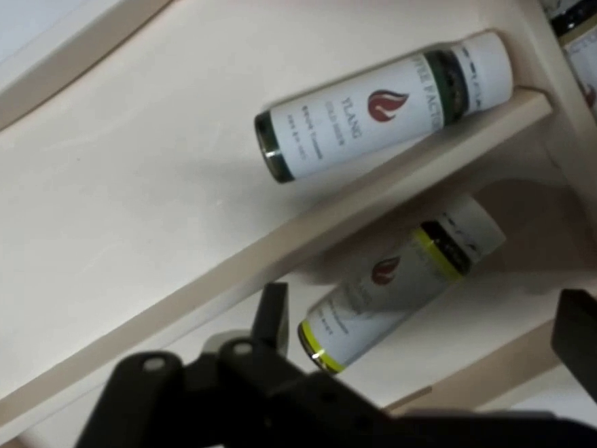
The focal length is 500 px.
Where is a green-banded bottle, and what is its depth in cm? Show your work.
Position in the image: (363, 112)
Edge pixels: (262, 153), (509, 60)
Size in the image = √((509 − 262)² + (153 − 60)²) = 264 px
True size ≈ 7.7 cm
Distance from the camera = focal length × true size ÷ size in the image = 500 × 7.7 ÷ 264 = 14.6 cm
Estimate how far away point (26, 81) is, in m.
0.147
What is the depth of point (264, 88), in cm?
16.6
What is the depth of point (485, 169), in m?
0.174
